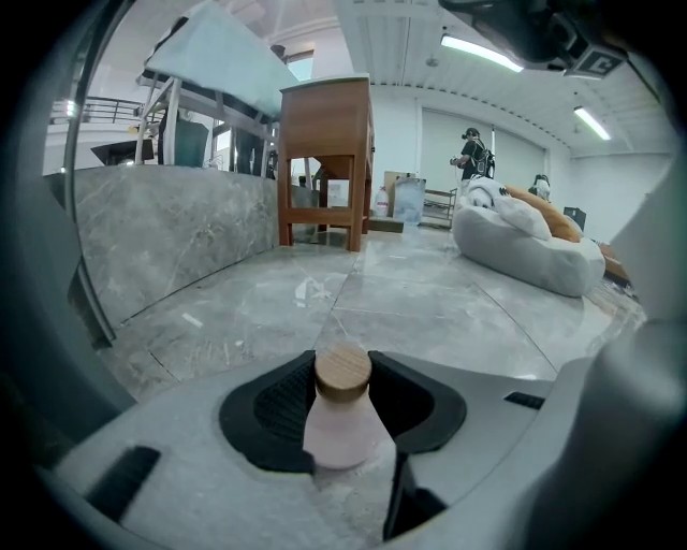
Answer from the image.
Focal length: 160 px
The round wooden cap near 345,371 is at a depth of 3.3 inches.
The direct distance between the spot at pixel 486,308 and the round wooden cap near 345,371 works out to 15.4 inches.
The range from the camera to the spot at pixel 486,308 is 11.6 inches.
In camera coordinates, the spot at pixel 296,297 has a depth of 13.1 inches.
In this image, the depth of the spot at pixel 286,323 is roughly 9.9 inches.
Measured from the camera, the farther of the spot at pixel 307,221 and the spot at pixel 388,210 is the spot at pixel 388,210.
